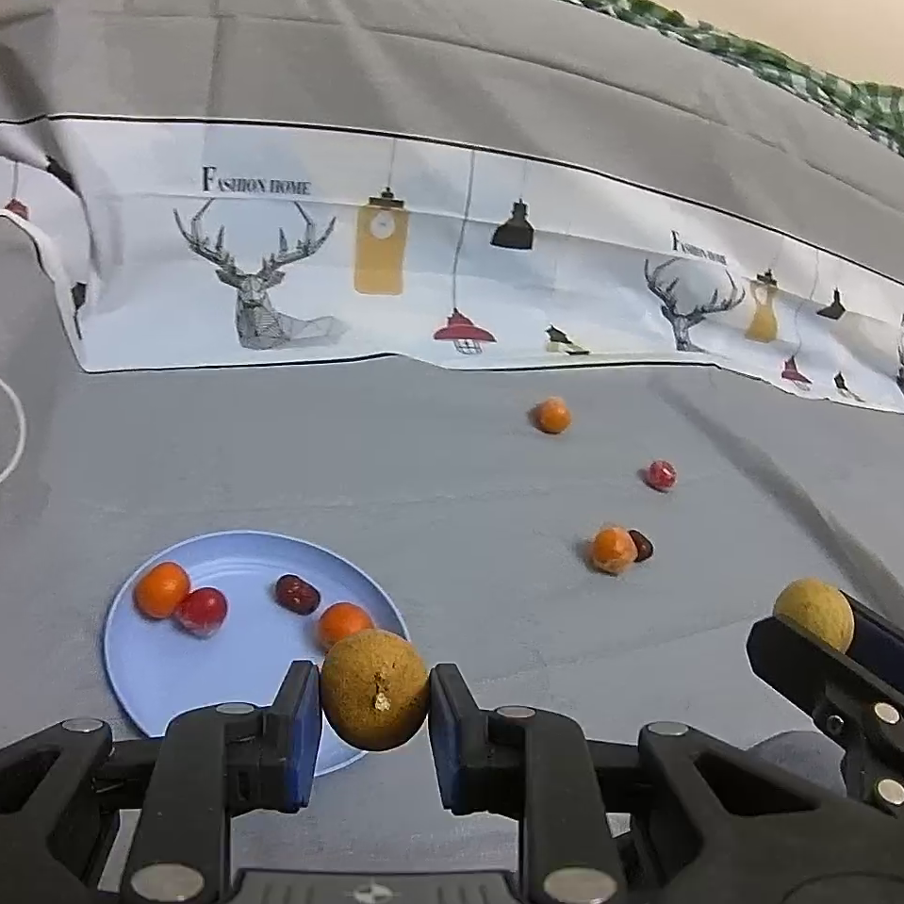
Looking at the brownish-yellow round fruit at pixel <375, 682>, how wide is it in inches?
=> roughly 0.8 inches
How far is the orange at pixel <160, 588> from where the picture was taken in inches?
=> roughly 17.1 inches
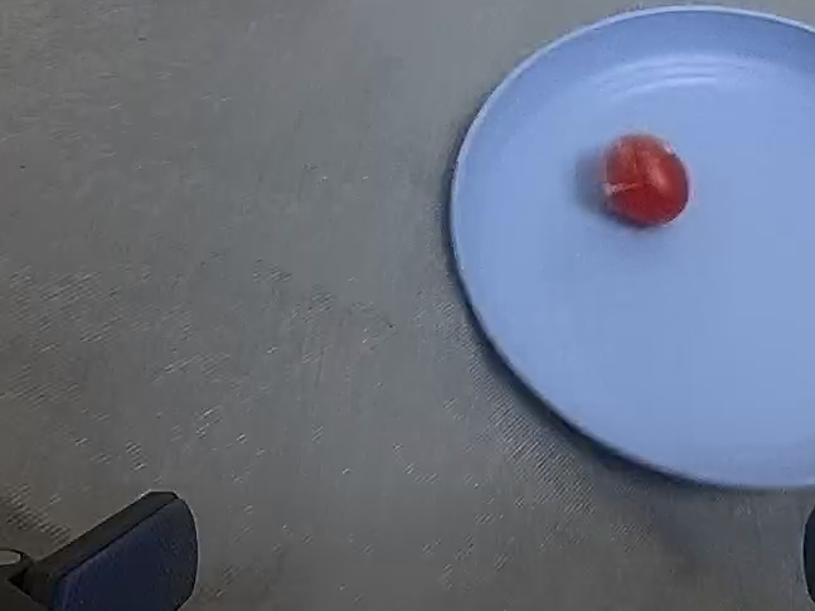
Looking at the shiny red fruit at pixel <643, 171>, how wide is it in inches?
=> roughly 1.2 inches
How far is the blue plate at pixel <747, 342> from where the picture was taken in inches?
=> roughly 12.1 inches
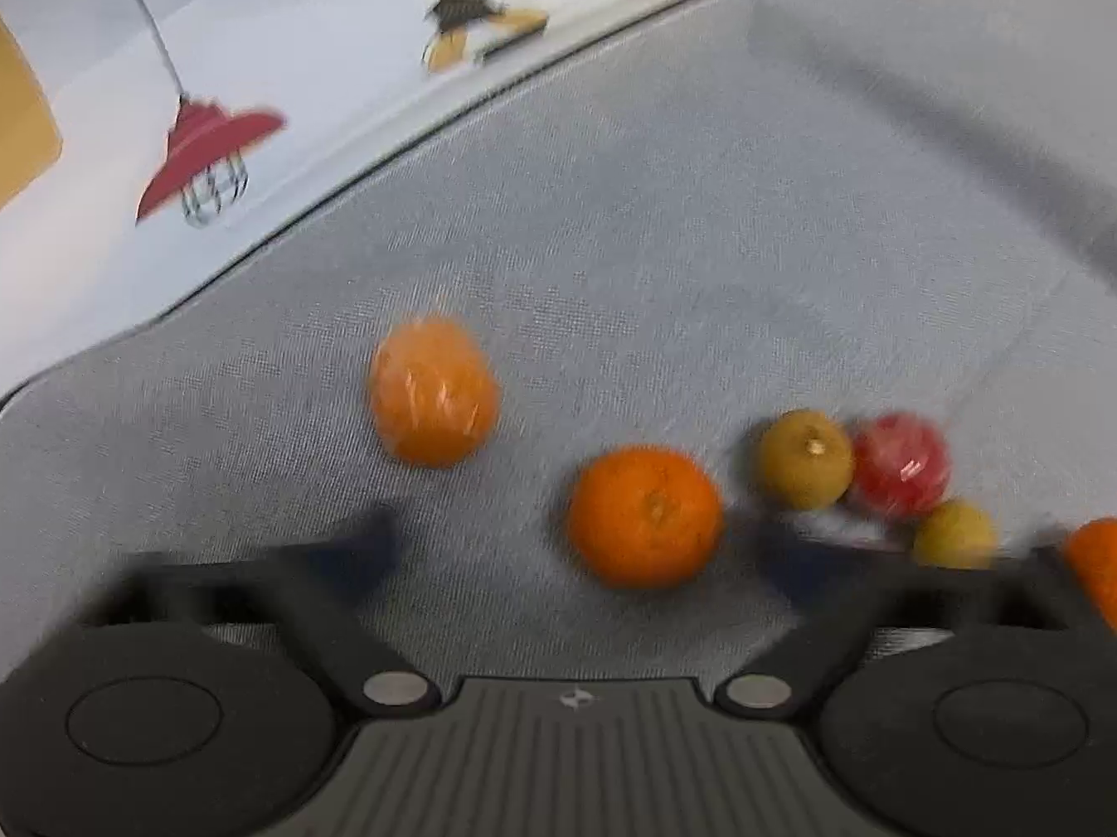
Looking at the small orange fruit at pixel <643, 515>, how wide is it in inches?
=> roughly 1.4 inches
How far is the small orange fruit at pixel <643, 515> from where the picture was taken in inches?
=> roughly 5.3 inches
